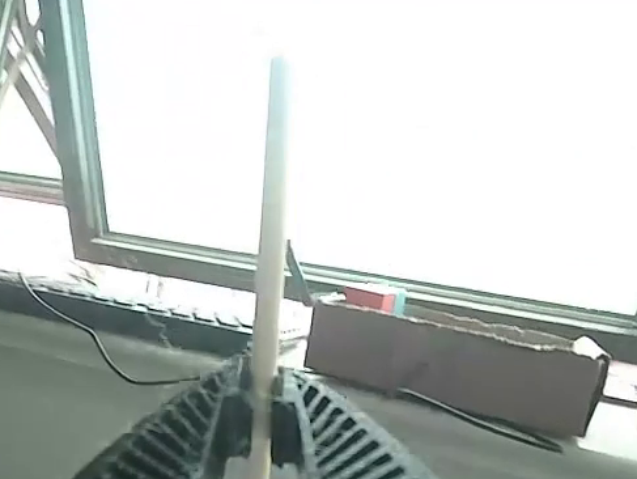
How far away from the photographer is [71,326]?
43.8cm

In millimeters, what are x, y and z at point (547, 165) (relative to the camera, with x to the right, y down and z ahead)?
(256, -82, 677)

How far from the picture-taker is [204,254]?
857 mm

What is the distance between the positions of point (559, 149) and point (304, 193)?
30.9 cm

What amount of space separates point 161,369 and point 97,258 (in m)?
0.540

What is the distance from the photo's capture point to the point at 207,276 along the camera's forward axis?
84.4cm

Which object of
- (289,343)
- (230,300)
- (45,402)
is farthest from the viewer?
(230,300)

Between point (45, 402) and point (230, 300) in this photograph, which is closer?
point (45, 402)

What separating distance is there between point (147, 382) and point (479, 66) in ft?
1.620

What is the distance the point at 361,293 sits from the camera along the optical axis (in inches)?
17.10

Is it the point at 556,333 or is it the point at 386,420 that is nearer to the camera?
the point at 386,420

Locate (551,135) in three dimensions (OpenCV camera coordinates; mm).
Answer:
(255, -114, 665)

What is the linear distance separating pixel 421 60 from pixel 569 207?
237 millimetres

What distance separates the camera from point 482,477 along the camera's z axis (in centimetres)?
37.3

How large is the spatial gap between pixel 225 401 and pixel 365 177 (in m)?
0.651

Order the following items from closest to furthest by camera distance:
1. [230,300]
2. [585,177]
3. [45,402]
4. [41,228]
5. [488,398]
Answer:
[488,398] < [45,402] < [585,177] < [230,300] < [41,228]

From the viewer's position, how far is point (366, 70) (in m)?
0.704

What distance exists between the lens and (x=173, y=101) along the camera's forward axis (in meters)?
0.806

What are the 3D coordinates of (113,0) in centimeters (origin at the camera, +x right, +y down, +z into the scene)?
(-26.9, -31.2, 78.1)

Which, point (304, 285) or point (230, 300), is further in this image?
point (230, 300)

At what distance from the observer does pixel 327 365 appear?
0.396 m

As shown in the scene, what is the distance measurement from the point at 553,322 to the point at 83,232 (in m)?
0.670

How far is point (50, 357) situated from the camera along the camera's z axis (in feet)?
1.558
